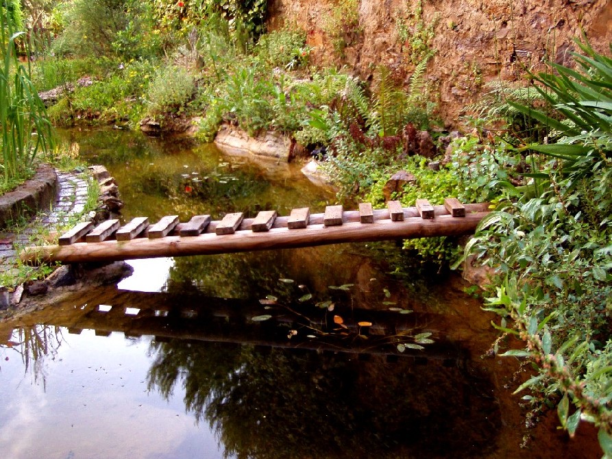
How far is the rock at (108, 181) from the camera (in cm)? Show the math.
Endpoints: (98, 183), (115, 182)
Physical size ≈ 20.7 cm
Size in pixels = √((115 − 98)² + (183 − 182)²) = 17 px
Focal length ≈ 580 px
Distance from the camera = focal length × physical size / size in pixels = 580 × 20.7 / 17 = 706.2 cm
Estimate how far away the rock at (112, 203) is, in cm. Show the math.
Endpoints: (103, 203), (123, 203)
Physical size ≈ 23.5 cm
Size in pixels = 123 − 103 = 20 px
Distance from the camera = focal length × physical size / size in pixels = 580 × 23.5 / 20 = 681.5 cm
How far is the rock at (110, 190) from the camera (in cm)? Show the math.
Endpoints: (100, 190), (118, 190)
Physical size ≈ 21.3 cm
Size in pixels = 118 − 100 = 18 px
Distance from the camera = focal length × physical size / size in pixels = 580 × 21.3 / 18 = 686.3 cm
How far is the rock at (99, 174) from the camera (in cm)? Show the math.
Endpoints: (92, 165), (99, 181)
Physical size ≈ 22.3 cm
Size in pixels = √((99 − 92)² + (181 − 165)²) = 17 px
Distance from the camera = focal length × physical size / size in pixels = 580 × 22.3 / 17 = 760.8 cm
